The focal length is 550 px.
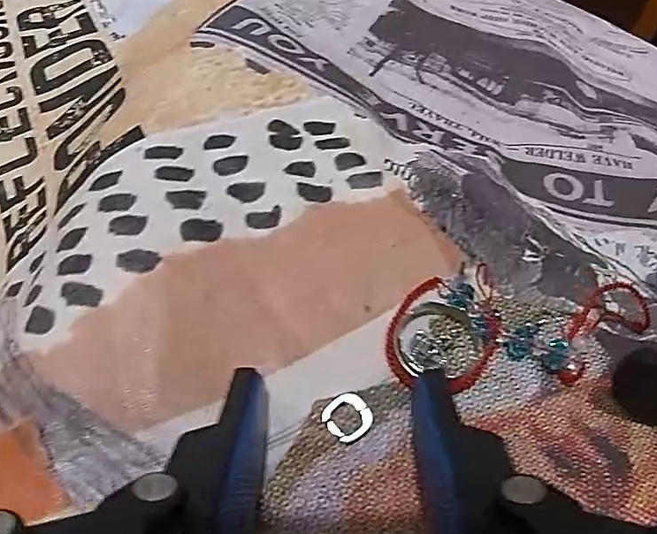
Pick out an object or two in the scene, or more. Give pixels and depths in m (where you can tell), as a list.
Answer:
- small silver ring (347,417)
- printed bedspread (200,247): 0.143 m

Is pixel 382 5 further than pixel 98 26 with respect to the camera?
Yes

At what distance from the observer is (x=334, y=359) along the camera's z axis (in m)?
0.130

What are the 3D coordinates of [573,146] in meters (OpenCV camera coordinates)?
(0.102, -0.050, 0.207)

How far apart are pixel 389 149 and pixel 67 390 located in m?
0.126

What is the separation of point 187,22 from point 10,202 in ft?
0.350

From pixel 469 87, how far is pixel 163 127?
0.480ft

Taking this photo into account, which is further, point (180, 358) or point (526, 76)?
point (526, 76)

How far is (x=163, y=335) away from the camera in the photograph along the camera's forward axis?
0.128 meters

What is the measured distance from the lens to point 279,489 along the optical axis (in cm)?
11.0

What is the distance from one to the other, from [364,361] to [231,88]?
0.110m

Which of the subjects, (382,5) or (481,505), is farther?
(382,5)

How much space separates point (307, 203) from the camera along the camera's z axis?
15.8cm

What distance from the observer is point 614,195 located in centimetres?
18.3

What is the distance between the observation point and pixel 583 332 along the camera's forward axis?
139mm

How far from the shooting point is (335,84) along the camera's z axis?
198mm

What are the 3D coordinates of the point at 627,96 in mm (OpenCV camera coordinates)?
(165, -94, 258)

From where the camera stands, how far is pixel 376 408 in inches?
4.85
